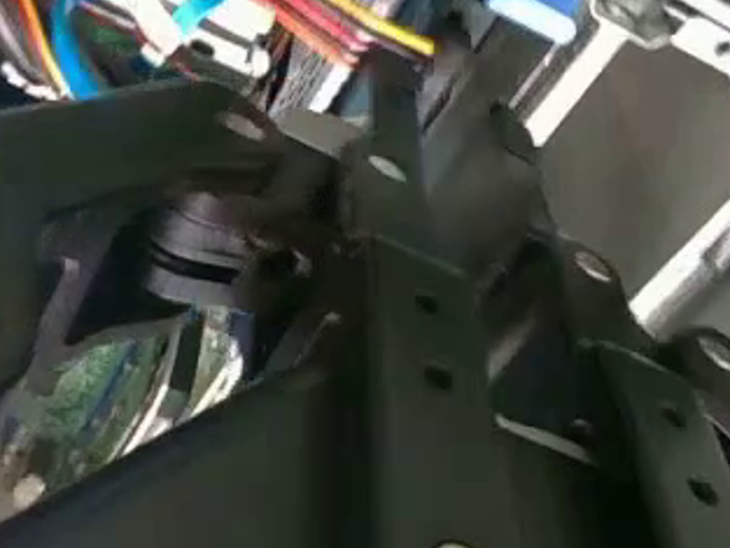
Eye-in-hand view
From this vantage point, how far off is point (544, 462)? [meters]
The camera is 0.094m from point (544, 462).
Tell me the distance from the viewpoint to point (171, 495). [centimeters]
I'd estimate 7.2cm.
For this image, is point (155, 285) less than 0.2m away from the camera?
Yes
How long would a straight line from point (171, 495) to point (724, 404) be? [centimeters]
Close to 7.4cm.
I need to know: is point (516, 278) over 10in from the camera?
No
